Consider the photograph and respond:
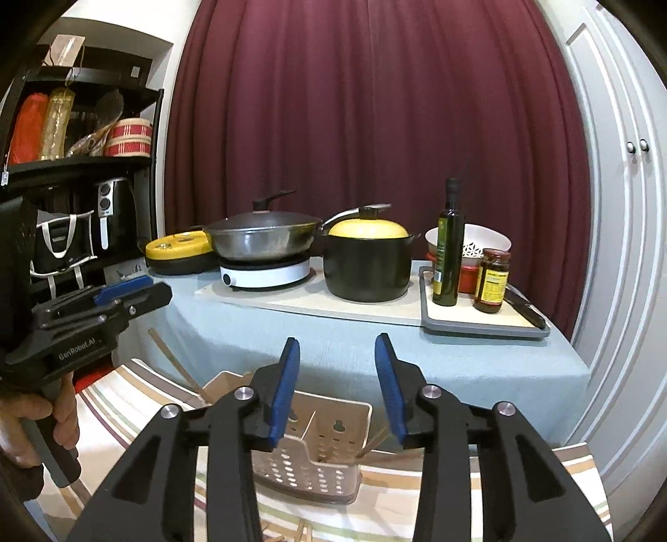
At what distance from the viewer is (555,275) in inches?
22.73

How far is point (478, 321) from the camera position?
435mm

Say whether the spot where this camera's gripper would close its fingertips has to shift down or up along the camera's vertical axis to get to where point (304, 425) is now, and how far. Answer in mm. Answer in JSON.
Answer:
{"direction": "down", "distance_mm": 138}

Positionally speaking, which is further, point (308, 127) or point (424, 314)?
point (308, 127)

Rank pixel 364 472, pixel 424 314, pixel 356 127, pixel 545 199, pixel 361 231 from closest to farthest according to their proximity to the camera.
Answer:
1. pixel 364 472
2. pixel 424 314
3. pixel 361 231
4. pixel 545 199
5. pixel 356 127

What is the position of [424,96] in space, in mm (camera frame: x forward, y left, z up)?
(669, -300, 635)

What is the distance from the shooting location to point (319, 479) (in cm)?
21.9

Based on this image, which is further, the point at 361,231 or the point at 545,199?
the point at 545,199

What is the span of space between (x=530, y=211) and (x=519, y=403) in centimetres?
66.2

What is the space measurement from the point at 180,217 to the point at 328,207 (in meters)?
0.72

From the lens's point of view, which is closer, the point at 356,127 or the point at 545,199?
the point at 545,199

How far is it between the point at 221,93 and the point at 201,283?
0.91 meters

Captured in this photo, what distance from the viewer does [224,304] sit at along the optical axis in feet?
1.88

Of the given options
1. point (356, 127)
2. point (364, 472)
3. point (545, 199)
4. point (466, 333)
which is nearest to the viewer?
point (364, 472)

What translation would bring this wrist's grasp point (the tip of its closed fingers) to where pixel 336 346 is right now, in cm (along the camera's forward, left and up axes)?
(33.4, 0.1, -8.2)

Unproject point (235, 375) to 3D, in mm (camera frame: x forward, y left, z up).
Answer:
(283, 125, -115)

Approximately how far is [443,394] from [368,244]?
467 millimetres

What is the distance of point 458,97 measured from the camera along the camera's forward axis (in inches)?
25.63

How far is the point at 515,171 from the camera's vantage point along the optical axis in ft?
2.14

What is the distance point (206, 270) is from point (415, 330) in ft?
2.04

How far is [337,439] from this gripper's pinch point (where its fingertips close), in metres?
0.20

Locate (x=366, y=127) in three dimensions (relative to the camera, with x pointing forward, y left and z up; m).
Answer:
(0.799, -0.107, 0.560)

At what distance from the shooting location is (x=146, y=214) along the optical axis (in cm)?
87.1

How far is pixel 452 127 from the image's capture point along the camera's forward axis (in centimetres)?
70.2

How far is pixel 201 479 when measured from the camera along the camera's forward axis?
0.24m

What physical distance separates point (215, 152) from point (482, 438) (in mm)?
1238

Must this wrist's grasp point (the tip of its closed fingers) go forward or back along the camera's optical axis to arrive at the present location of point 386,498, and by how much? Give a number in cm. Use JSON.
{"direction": "forward", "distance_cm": 10.8}
